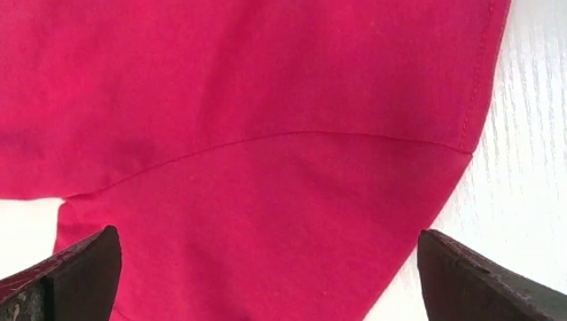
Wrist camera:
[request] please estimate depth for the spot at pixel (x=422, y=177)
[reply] The camera is separated from the spot at pixel (x=422, y=177) by 22.6 cm.
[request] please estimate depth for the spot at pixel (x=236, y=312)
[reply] The camera is separated from the spot at pixel (x=236, y=312) by 25.5 cm.
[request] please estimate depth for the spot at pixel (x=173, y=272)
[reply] The camera is separated from the spot at pixel (x=173, y=272) by 26.2 cm.
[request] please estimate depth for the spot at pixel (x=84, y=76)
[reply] The camera is separated from the spot at pixel (x=84, y=76) by 25.9 cm.
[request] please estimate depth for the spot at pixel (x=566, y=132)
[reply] The camera is separated from the spot at pixel (x=566, y=132) by 21.1 cm.
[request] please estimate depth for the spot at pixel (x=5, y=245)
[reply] The camera is separated from the spot at pixel (x=5, y=245) by 28.7 cm.
